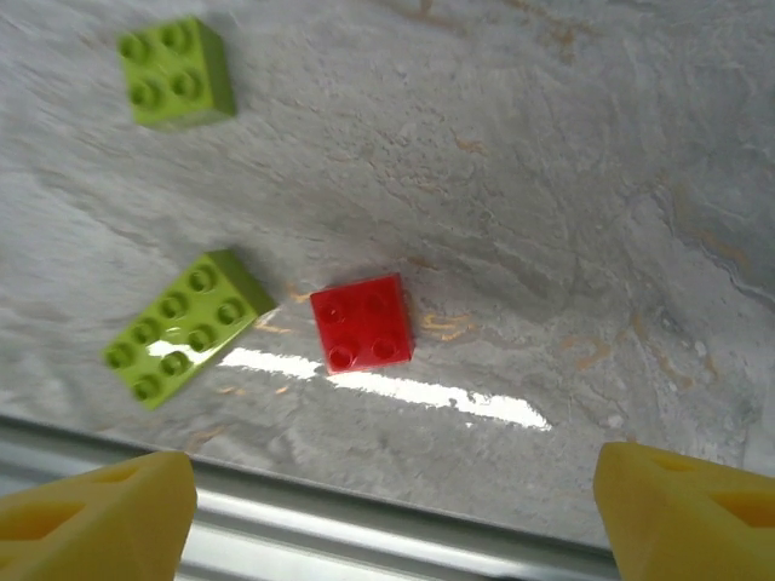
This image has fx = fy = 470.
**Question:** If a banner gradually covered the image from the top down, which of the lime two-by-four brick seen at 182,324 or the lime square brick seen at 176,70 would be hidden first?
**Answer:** the lime square brick

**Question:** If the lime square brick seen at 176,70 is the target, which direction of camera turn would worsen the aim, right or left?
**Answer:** right

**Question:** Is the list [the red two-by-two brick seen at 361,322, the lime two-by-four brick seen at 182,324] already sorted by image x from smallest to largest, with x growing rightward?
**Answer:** no

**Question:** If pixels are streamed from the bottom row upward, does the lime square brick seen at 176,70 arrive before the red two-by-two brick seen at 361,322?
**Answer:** no

